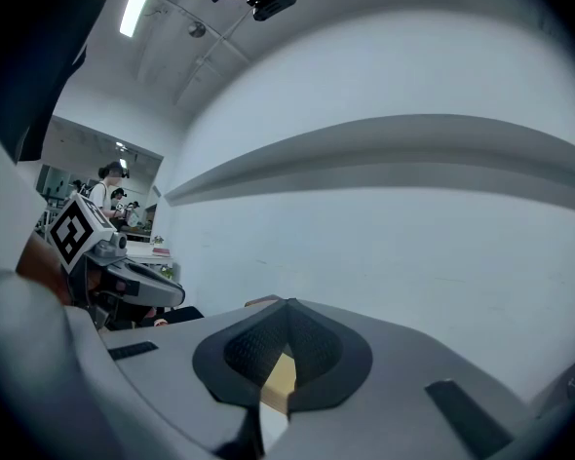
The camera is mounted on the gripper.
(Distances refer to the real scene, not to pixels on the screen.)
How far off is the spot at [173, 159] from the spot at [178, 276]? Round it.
Around 1.83 metres
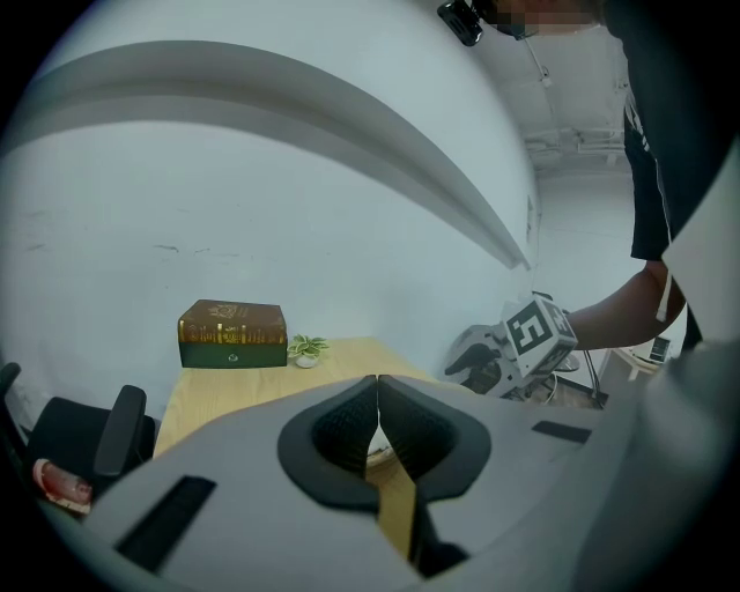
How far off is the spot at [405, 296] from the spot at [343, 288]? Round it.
Around 0.32 metres
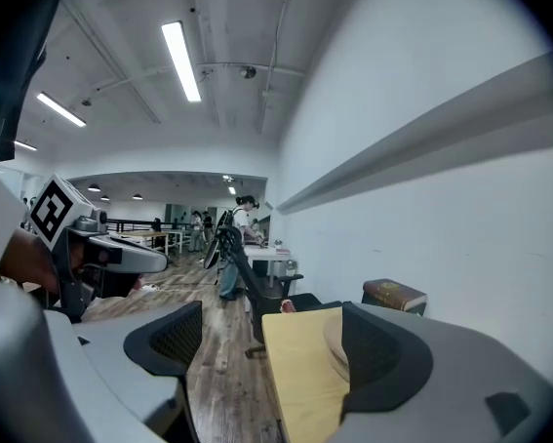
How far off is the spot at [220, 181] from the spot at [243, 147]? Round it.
Around 1.96 metres
